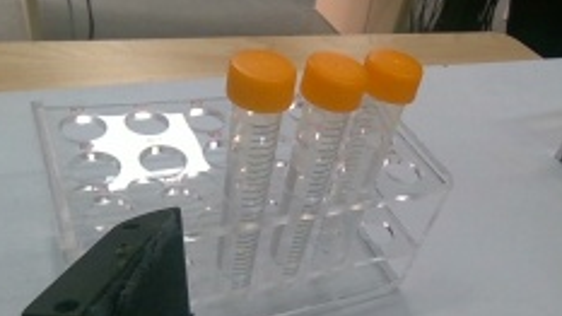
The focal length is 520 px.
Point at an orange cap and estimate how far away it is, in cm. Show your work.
Location: (264, 71)
Edge pixels: (227, 82), (295, 82)
Size in the image = 295 - 227 = 68 px
Actual size ≈ 2.0 cm
Distance from the camera = focal length × actual size / size in the image = 520 × 2.0 / 68 = 15.3 cm
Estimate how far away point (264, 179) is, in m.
0.182
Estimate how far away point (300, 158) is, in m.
0.186
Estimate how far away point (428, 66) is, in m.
0.528
